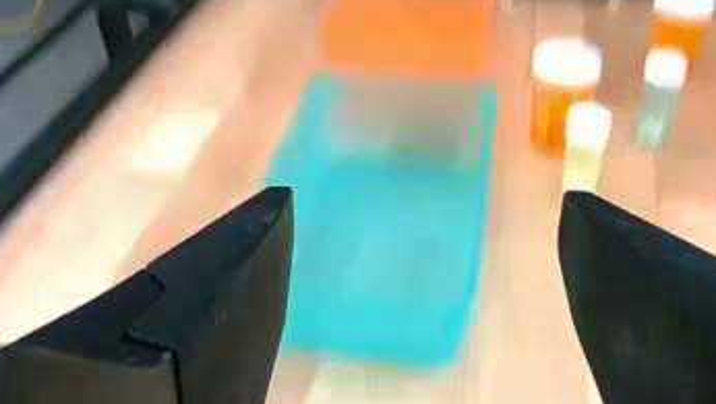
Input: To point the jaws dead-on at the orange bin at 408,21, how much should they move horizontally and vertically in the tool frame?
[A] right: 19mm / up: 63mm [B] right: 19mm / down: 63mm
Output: [B]
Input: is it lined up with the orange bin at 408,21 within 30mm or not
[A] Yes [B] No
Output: [B]
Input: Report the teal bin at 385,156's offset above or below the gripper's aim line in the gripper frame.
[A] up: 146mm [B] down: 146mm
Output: [B]
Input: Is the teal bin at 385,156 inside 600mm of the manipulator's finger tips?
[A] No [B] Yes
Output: [B]
